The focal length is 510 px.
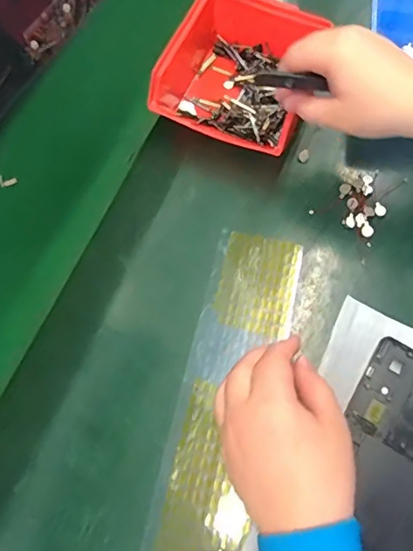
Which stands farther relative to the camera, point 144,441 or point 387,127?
point 144,441

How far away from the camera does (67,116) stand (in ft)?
1.78

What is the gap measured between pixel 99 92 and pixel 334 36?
0.31 meters

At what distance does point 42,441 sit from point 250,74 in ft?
1.13

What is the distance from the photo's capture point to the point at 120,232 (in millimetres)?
437

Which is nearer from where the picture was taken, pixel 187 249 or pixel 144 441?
pixel 144 441

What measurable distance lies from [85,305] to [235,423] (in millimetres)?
168

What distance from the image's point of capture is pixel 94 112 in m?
0.55

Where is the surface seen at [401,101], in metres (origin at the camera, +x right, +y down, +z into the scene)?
(0.130, -0.117, 0.311)

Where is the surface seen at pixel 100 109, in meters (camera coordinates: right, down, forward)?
(-0.110, -0.181, 0.555)

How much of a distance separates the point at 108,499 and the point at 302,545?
15.9cm

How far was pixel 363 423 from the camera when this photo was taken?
1.172ft

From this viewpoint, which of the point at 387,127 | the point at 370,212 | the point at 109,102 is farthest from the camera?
the point at 109,102

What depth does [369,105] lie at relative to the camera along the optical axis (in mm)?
318

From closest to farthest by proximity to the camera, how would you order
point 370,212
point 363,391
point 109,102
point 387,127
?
1. point 387,127
2. point 363,391
3. point 370,212
4. point 109,102

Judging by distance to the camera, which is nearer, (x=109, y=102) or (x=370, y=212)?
(x=370, y=212)

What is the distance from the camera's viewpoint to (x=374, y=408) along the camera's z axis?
359mm

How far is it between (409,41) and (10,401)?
1.548 feet

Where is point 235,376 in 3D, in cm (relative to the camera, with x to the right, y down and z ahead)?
(2.1, 6.2, 33.2)

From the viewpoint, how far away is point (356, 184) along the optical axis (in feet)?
1.39

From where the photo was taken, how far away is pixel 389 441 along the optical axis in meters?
0.35

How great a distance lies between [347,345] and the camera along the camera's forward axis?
37.6 cm

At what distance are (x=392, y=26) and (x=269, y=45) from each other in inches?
4.98
